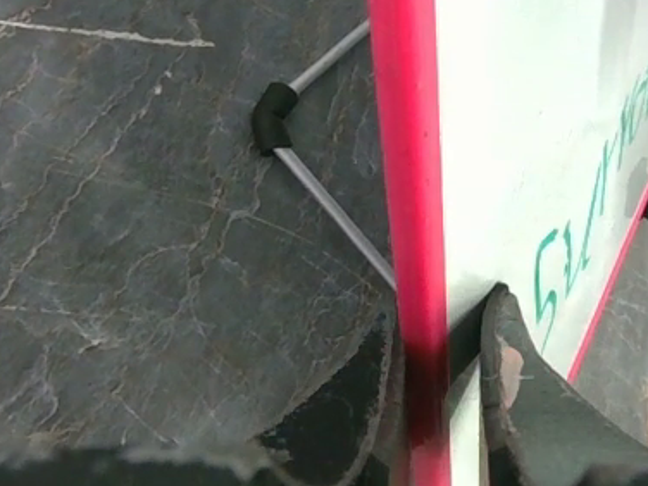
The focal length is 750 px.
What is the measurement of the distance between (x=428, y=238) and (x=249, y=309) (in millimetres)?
143

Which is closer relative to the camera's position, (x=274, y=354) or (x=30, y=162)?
(x=30, y=162)

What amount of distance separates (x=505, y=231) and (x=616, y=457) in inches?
2.51

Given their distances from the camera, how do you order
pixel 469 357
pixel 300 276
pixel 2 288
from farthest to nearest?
pixel 300 276, pixel 2 288, pixel 469 357

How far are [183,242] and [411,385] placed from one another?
0.415 feet

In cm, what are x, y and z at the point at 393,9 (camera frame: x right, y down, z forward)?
(0.8, -2.5, 8.0)

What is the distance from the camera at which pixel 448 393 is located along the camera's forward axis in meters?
0.122

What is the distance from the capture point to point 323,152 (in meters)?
0.269

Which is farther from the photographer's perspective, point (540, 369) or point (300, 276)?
point (300, 276)

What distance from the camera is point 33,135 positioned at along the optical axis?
8.43 inches

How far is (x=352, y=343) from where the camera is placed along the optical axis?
256mm

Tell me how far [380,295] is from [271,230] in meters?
0.048

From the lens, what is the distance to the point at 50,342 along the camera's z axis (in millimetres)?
204

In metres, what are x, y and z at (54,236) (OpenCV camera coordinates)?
(-0.069, -0.002, 0.211)

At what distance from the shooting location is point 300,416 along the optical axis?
9.1cm

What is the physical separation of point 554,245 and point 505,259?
34 mm

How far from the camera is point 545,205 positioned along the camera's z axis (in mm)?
148

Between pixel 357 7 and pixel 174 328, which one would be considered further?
pixel 357 7

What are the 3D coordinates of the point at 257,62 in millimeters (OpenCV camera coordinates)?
(-22, -62, 262)

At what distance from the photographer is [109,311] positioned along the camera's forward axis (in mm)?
214

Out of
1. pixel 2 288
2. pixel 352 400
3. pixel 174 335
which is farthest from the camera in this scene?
pixel 174 335

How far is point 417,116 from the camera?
89 mm

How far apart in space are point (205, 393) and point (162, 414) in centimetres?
1.3
